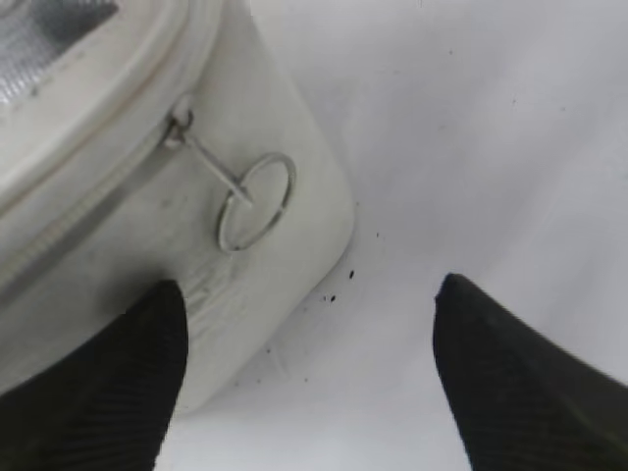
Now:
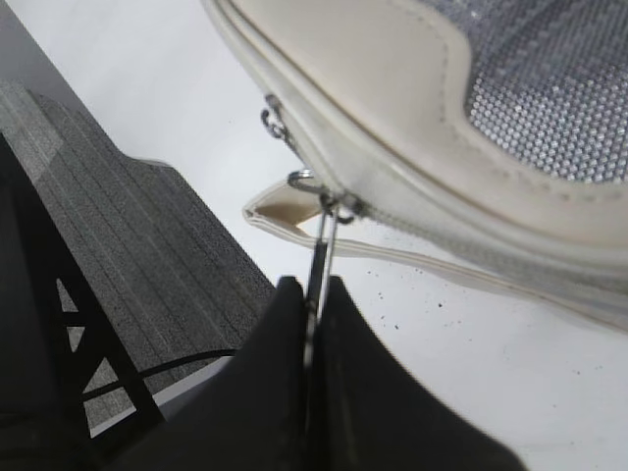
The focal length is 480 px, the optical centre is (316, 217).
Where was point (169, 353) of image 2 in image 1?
out of view
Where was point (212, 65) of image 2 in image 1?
out of view
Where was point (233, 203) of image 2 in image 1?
out of view
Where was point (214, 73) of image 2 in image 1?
out of view
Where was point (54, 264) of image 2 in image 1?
out of view
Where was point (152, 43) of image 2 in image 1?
out of view
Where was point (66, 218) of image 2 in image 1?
out of view
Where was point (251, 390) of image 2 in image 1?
on the gripper
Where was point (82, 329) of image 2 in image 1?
out of view
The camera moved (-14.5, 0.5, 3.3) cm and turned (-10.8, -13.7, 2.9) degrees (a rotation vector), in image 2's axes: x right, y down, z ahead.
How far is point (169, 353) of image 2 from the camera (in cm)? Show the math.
In image 1: out of view, so can't triangulate
Estimated depth: about 112.9 cm
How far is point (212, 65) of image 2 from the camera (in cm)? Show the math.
In image 1: out of view, so can't triangulate
Estimated depth: about 31.2 cm
